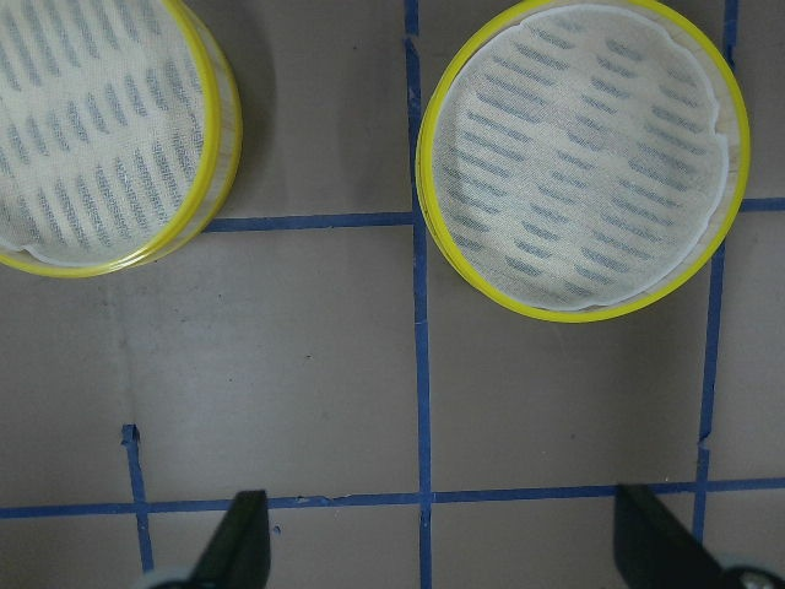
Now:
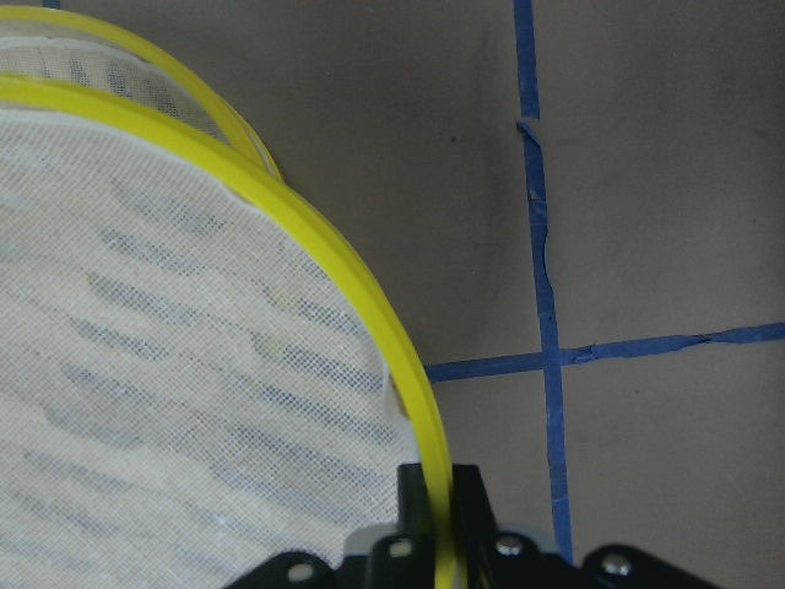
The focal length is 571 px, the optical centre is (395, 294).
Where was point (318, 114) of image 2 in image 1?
[257, 23]
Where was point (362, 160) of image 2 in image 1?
[287, 59]
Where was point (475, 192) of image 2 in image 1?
[368, 88]
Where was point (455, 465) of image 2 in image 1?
on the gripper
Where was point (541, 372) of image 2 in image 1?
[411, 226]
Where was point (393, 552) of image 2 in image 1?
on the gripper
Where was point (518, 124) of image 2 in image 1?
[401, 39]
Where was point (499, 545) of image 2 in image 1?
on the gripper
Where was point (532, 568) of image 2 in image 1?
on the gripper
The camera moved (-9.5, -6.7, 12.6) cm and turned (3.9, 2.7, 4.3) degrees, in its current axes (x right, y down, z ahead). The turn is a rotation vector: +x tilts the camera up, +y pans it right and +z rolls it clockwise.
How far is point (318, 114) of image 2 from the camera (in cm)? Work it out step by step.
Match in image 1: (257, 23)
Lens distortion: small
With the camera's turn undone = (257, 23) rotated by (-3.9, -2.7, -4.3) degrees = (214, 78)
Parallax in x = 214 - 318 = -104 px
Pixels from centre = 214 - 395 = -181 px
Depth = (focal length * move right - pixels from centre * move ahead) / parallax = (571 * (-9.5) - (-181) * 12.6) / (-104) = (-5424.5 - (-2280.6)) / (-104) = -3143.9 / (-104) = 30.2 cm
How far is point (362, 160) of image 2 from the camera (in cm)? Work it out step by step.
Match in image 1: (287, 59)
Lens distortion: small
With the camera's turn undone = (287, 59) rotated by (-3.9, -2.7, -4.3) degrees = (246, 111)
Parallax in x = 246 - 362 = -116 px
Pixels from centre = 246 - 395 = -149 px
Depth = (focal length * move right - pixels from centre * move ahead) / parallax = (571 * (-9.5) - (-149) * 12.6) / (-116) = (-5424.5 - (-1877.4)) / (-116) = -3547.1 / (-116) = 30.6 cm
